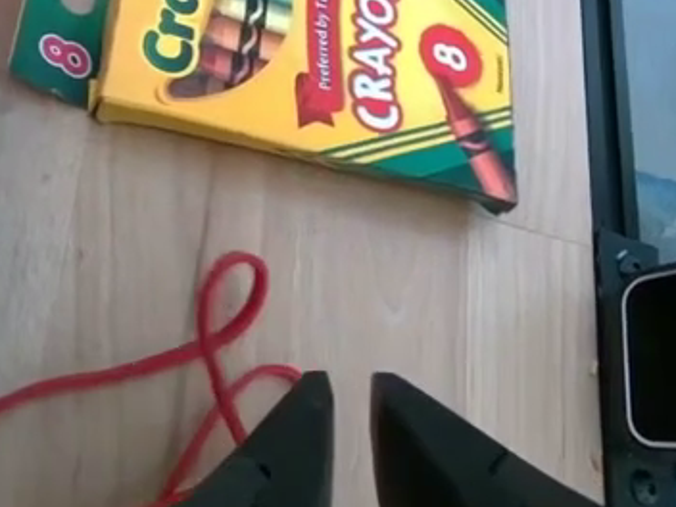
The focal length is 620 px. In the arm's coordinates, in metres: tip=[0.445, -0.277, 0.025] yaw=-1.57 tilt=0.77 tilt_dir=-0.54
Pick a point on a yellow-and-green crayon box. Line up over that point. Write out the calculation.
Yellow-and-green crayon box: pixel (287, 29)
Spot straight below the gripper: (294, 404)
Offset right in the picture ~ -0.008 m
Offset up in the picture ~ 0.080 m
Picture right, in the arm's axes = (cos(yaw), sin(yaw)) = (cos(-1.57), sin(-1.57)) = (0.001, -1.000)
Picture up, in the arm's axes = (-sin(yaw), cos(yaw)) = (1.000, 0.001)
Move = offset right * picture right + offset up * picture up = -0.008 * (0.001, -1.000) + 0.080 * (1.000, 0.001) = (0.080, 0.008) m
Goal = tip + move = (0.445, -0.277) + (0.080, 0.008) = (0.525, -0.269) m
Length of the move = sqrt(0.080**2 + 0.008**2) = 0.080 m
Lined up already (within 0.02 m)? 0.080 >= 0.02, so no
